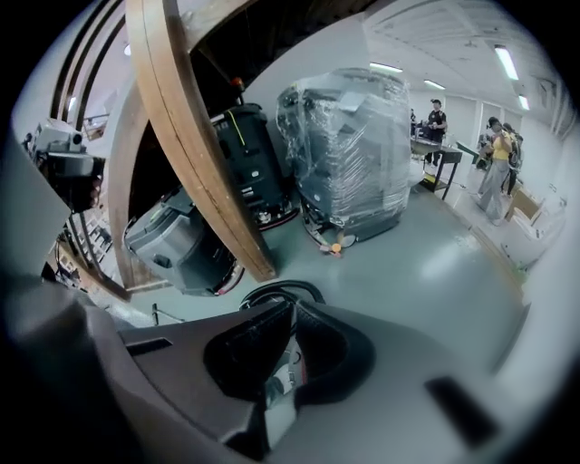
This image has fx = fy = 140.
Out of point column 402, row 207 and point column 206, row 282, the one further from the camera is point column 402, row 207.
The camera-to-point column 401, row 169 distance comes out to 26.3 in.
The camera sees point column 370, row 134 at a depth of 19.9 in.
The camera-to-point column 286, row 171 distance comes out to 71.8 in.
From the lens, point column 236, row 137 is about 31.5 in away.
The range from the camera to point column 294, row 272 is 38.8 in.
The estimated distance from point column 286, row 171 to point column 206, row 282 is 64.6 in.
